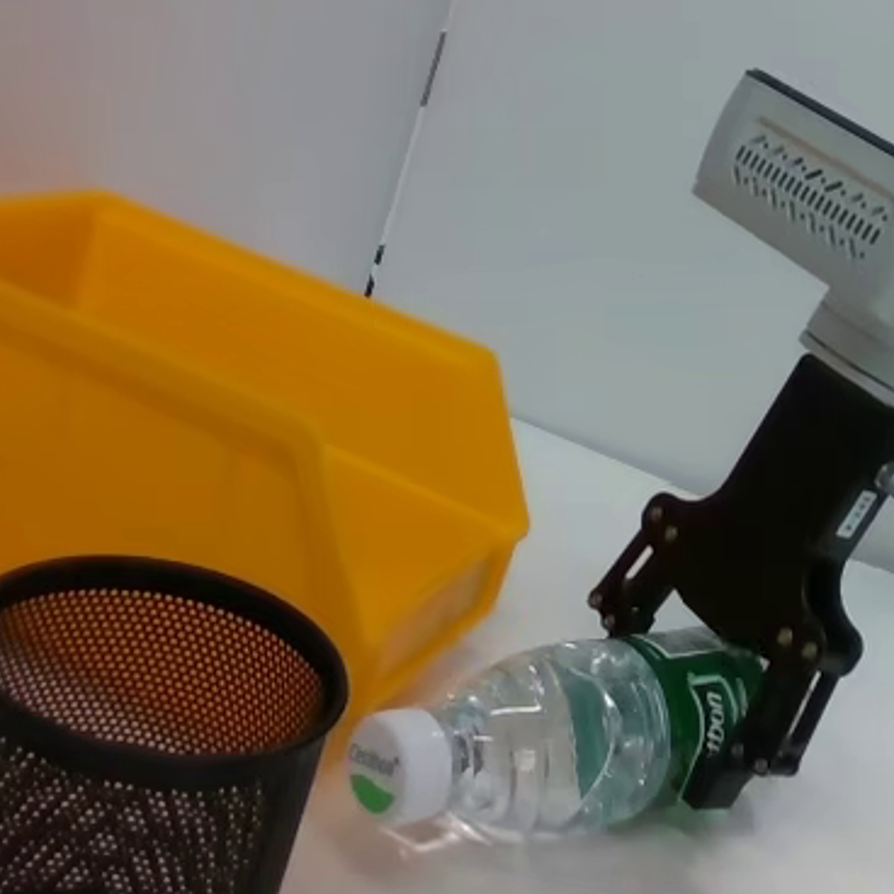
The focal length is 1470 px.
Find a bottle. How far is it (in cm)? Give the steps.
Position in the image: (555, 734)
Opposite edges: (547, 645), (568, 831)
Size in pixels = √((568 - 547)² + (831 - 645)²) = 187 px
True size ≈ 5.6 cm
Depth = focal length × true size / size in pixels = 1470 × 5.6 / 187 = 44.0 cm
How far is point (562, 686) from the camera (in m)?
0.453
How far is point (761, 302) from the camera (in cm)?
84.5
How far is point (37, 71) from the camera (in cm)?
54.2
